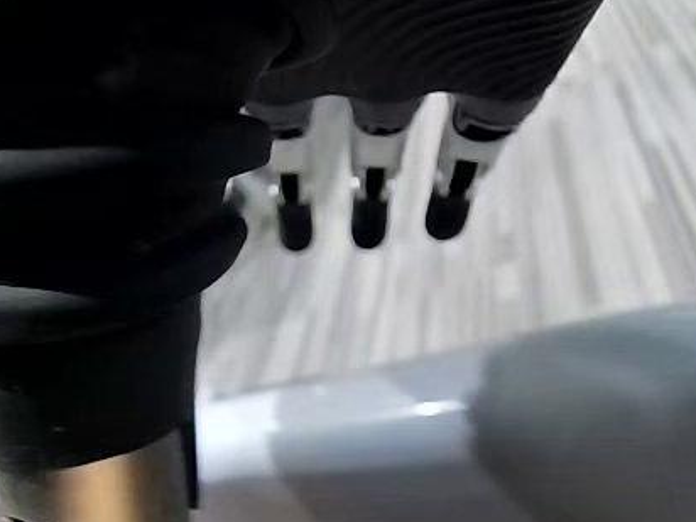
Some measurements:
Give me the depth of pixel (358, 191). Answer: around 6.9 inches
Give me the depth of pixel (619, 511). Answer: around 2.5 inches
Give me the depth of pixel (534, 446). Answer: around 3.3 inches
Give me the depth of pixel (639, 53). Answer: around 41.3 inches
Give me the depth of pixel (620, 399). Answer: around 3.3 inches
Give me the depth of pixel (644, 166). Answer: around 35.0 inches
